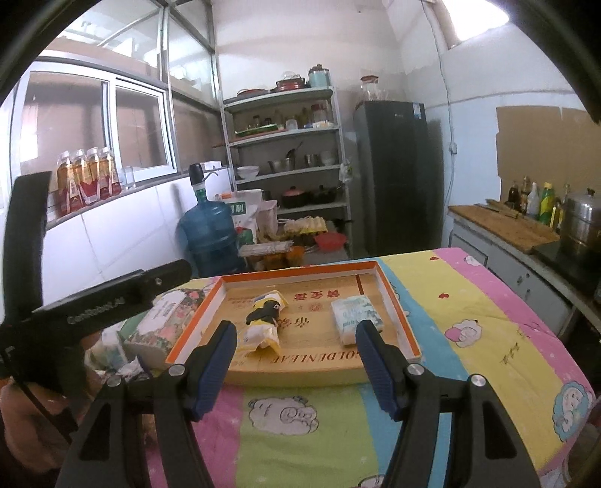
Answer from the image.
- Estimate depth: the point at (450,416). Measure in inches. Number only.
= 6.0
- The point at (283,422) further away than the point at (346,102)?
= Nope.
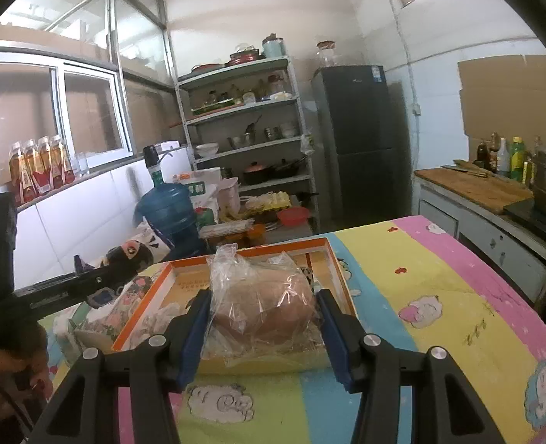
- Estimate depth: the point at (331,61). Measure in inches. Number only.
= 70.1
- The point at (316,309) further away than the point at (351,76)?
= Nope.
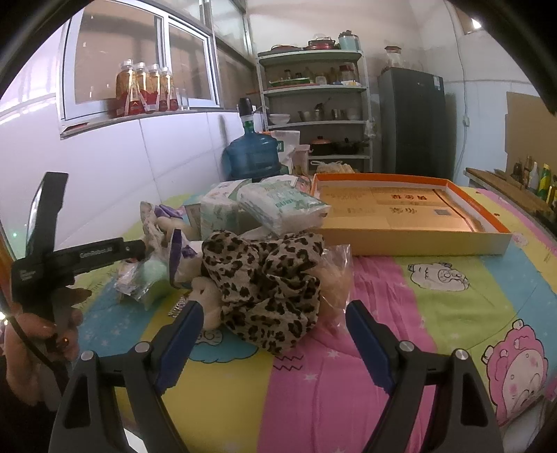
- Estimate depth: the point at (285,90). Measure in inches. Number only.
= 63.0
- The point at (345,349) further away than the point at (343,383)?
= Yep.
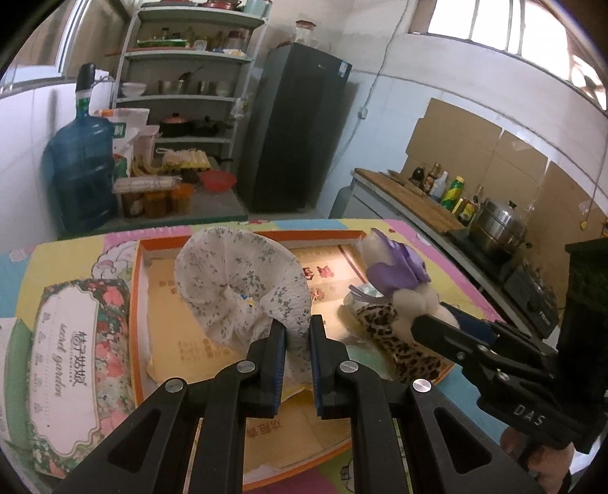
- Estimate depth: the point at (257,199). Measure in inches. Number only.
= 76.6
- The point at (295,342) further away than the point at (143,193)?
= Nope.
